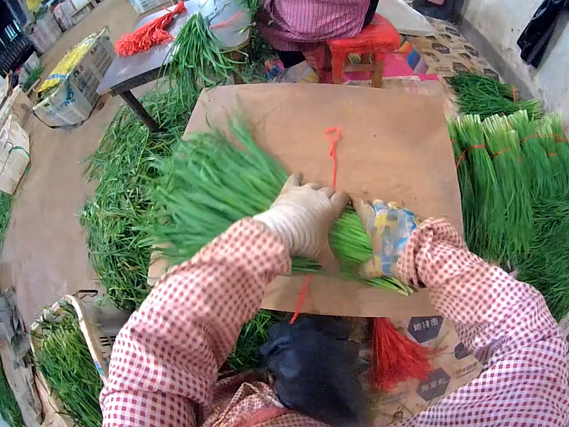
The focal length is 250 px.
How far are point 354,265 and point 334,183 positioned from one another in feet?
0.54

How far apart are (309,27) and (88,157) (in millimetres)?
1376

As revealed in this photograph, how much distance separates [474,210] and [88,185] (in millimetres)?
1746

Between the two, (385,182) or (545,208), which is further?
(545,208)

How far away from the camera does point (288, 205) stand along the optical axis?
327 millimetres

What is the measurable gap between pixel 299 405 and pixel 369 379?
0.47 meters

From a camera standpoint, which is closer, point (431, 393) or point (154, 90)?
point (431, 393)

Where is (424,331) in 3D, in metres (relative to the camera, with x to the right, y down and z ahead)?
(0.446, 0.390, 0.668)

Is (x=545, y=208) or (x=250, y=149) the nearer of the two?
(x=250, y=149)

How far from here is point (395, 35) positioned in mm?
679

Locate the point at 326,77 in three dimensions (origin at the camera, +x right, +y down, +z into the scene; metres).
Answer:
(0.173, -0.604, 0.995)

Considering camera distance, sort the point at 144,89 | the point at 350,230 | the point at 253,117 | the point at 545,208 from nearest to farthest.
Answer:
1. the point at 350,230
2. the point at 253,117
3. the point at 545,208
4. the point at 144,89

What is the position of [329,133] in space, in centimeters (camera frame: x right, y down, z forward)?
(8.7, -15.6, 47.3)

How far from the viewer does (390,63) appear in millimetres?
1029

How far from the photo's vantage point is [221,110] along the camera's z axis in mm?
530

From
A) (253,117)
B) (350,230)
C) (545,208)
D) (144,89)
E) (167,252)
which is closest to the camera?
(350,230)

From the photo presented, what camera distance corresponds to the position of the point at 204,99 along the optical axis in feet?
1.82

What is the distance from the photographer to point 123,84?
2.294ft

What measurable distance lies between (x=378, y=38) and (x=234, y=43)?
0.48m

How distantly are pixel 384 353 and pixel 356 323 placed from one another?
0.14 metres

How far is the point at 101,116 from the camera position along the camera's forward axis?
1238mm

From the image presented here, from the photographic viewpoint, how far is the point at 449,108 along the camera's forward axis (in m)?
0.93

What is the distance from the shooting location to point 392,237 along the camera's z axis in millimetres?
302
